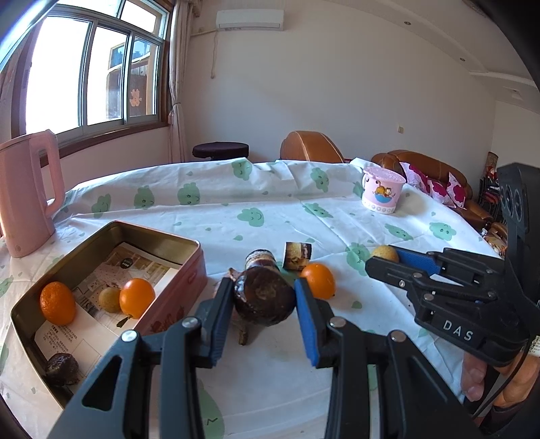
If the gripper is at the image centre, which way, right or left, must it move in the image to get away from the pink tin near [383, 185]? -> left
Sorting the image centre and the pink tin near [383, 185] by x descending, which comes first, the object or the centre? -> the object
